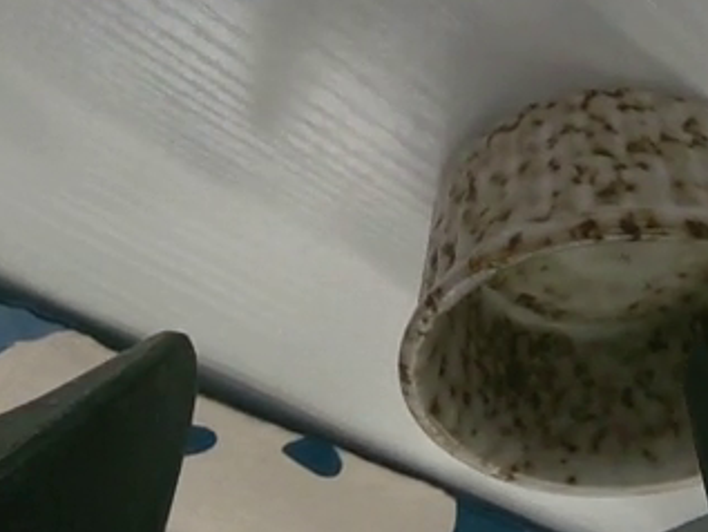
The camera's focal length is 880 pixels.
The depth gap between point column 43, row 410 and the farther point column 566, row 383 is 66 millimeters.
The depth gap between point column 510, row 220 and the farther point column 613, row 390 is 45 millimeters.
The depth gap between point column 443, row 77 and the farther point column 691, row 327 is 25 millimeters.
In this image, the depth of point column 622, row 475 is roughly 163 millimeters.
Measured in 3D, the distance from point column 566, row 383 to point column 622, row 475 is 22 millimeters.
The distance from point column 43, row 410 to point column 510, row 220 is 67 millimeters.
